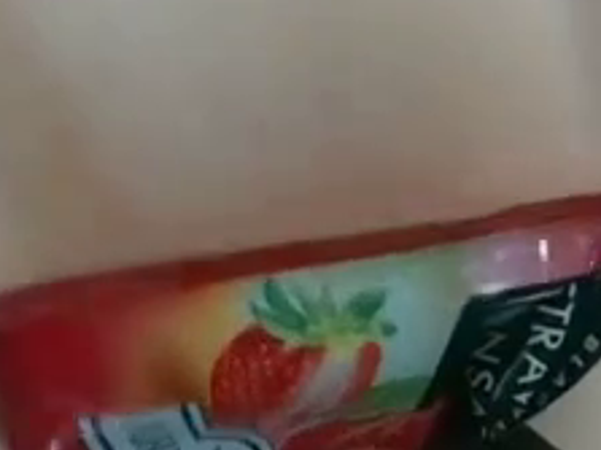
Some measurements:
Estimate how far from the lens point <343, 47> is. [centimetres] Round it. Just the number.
9
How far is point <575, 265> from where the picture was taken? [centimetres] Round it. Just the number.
9
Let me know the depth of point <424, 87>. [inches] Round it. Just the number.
4
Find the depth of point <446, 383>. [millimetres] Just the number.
100
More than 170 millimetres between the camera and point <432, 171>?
No
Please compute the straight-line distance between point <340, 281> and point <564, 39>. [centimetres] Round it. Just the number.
4
